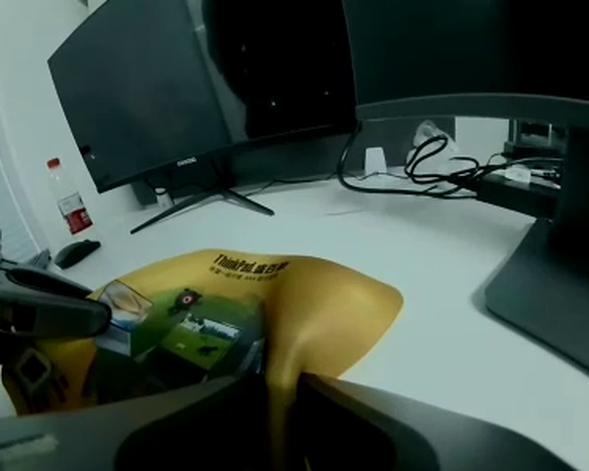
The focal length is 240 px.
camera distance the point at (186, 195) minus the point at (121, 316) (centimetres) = 40.2
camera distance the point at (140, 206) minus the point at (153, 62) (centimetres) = 31.7
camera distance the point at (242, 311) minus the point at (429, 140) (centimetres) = -16.4
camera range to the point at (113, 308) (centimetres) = 17.7
